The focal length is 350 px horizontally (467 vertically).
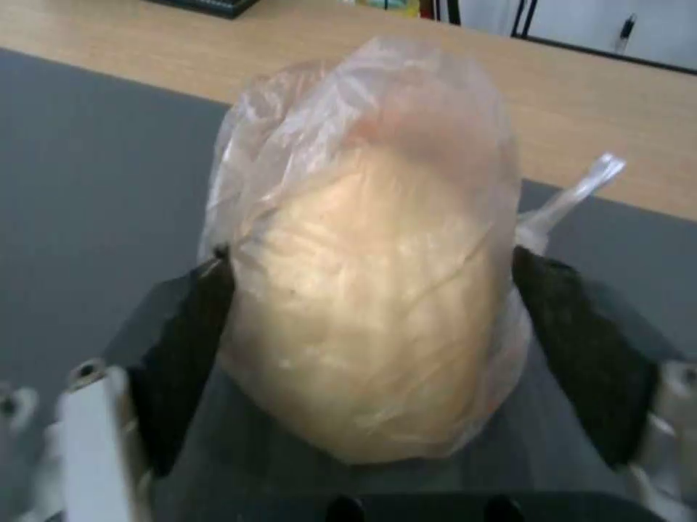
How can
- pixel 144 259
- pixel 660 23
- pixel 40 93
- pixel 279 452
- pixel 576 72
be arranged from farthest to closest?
pixel 660 23
pixel 576 72
pixel 40 93
pixel 144 259
pixel 279 452

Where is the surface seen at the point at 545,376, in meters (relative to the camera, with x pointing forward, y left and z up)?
(0.126, -0.070, -0.031)

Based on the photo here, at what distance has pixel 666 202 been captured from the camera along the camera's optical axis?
0.211m

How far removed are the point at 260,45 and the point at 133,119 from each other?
0.125 metres

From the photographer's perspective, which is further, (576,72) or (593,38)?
(593,38)

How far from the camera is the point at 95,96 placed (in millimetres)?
206

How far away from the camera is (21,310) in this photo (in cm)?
11.8

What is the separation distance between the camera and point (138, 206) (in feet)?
0.508

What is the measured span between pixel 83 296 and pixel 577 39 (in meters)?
2.842

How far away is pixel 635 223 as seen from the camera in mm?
191

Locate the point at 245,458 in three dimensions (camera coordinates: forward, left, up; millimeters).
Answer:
(103, 31, -43)

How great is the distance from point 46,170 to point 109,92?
6.6 centimetres

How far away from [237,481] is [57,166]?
0.149 metres

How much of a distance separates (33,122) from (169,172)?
0.082m

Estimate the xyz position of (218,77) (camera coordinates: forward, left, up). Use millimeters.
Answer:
(242, 91, 95)

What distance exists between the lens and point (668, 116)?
0.298 m

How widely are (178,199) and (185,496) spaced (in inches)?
3.97

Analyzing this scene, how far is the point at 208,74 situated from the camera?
0.243 m

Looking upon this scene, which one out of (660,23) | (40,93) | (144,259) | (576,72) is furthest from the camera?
(660,23)

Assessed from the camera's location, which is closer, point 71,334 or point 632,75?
point 71,334

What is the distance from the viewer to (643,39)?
2171 mm

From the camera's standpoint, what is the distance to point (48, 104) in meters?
0.196
